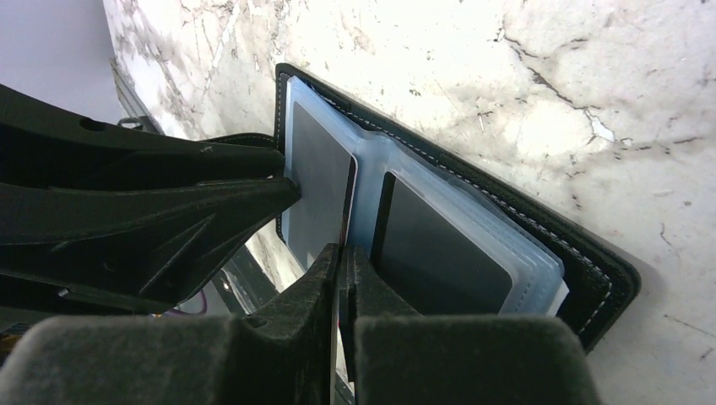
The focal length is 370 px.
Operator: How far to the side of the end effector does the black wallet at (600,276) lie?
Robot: The sideways correction needed to align the end effector with the black wallet at (600,276) is 2.3 inches to the right.
